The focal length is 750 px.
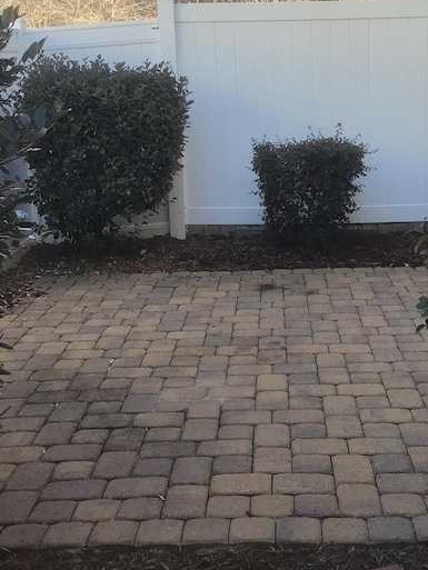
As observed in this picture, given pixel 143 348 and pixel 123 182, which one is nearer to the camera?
pixel 143 348

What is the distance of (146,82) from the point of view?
625cm

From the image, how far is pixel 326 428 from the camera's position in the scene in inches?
142

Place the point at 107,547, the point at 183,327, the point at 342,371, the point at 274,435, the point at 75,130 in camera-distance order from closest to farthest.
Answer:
the point at 107,547 < the point at 274,435 < the point at 342,371 < the point at 183,327 < the point at 75,130

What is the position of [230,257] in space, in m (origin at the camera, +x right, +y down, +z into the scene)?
(0.15, -0.25, 6.66)

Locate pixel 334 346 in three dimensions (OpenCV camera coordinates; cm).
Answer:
(75, 38, 462)

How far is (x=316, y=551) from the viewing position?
107 inches

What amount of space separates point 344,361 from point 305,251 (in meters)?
2.32

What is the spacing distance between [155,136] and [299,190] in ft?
4.26

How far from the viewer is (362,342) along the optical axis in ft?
15.2

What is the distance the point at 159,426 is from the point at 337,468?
94 cm

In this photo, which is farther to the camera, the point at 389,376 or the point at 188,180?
the point at 188,180

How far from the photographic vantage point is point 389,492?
305 cm

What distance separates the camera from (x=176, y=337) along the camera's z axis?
4.92m

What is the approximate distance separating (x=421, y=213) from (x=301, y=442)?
405 cm

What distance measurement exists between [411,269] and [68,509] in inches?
153

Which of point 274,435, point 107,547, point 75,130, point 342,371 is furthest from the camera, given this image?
point 75,130

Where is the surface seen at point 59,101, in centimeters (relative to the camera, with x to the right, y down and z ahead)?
(-49, -58, 237)

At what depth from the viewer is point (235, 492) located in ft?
10.2

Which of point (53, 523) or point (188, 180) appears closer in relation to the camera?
point (53, 523)

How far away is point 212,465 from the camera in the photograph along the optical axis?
3.34 meters

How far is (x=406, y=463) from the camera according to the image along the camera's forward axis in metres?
3.25

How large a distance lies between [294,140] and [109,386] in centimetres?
340
